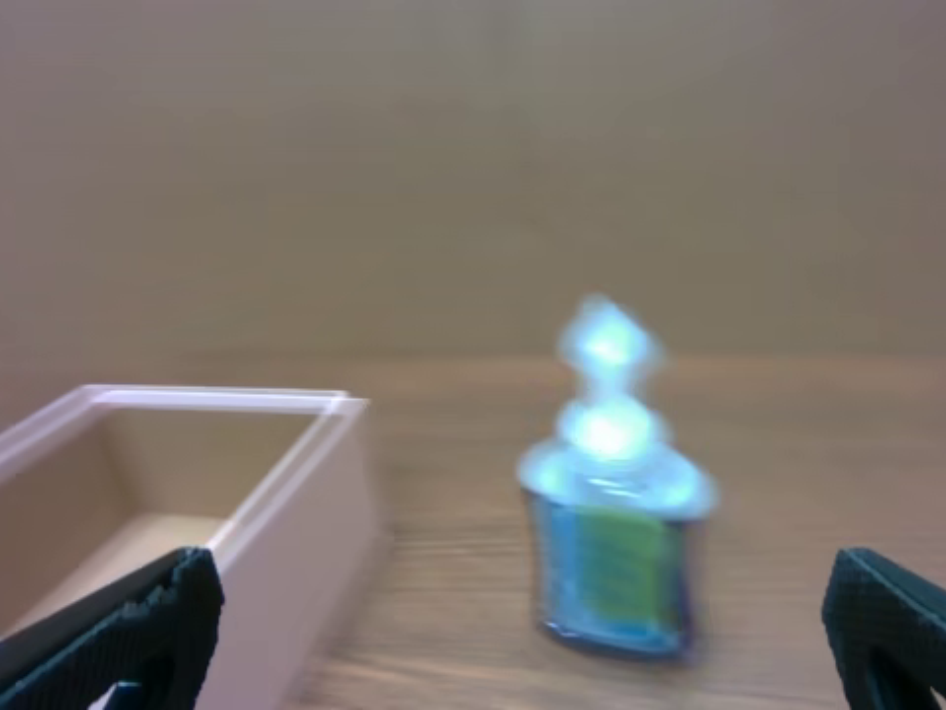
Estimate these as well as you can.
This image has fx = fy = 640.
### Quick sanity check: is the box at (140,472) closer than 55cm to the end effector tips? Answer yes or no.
Yes.

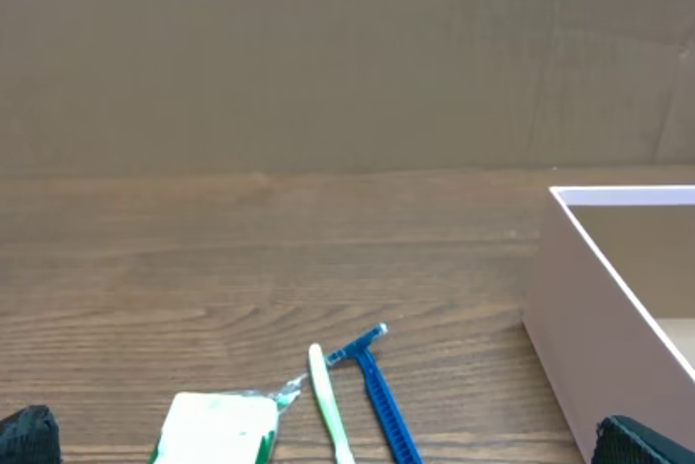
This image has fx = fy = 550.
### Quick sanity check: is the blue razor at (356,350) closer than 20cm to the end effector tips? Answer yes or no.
No.

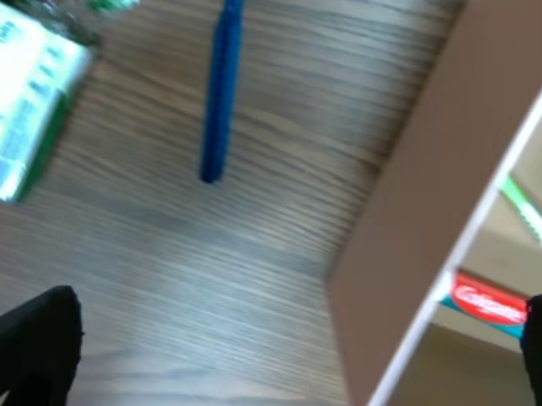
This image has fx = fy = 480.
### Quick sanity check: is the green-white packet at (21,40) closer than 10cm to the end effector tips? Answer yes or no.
No.

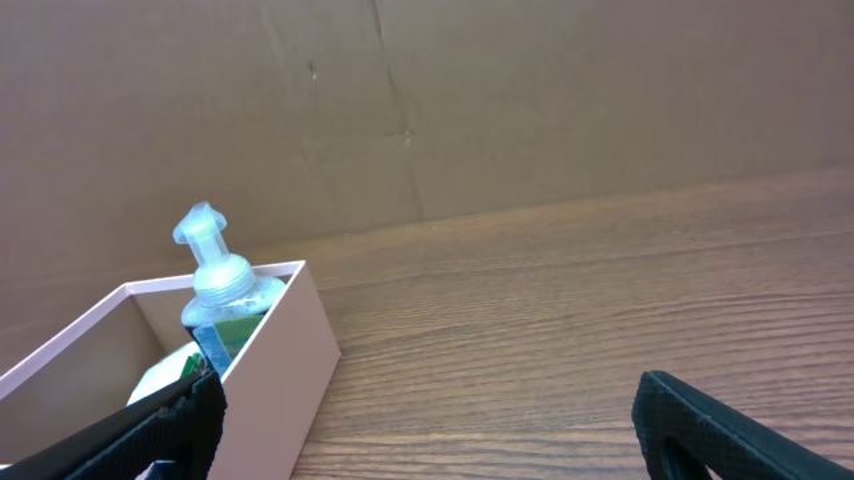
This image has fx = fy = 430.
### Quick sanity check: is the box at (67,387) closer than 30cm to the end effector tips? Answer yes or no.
No.

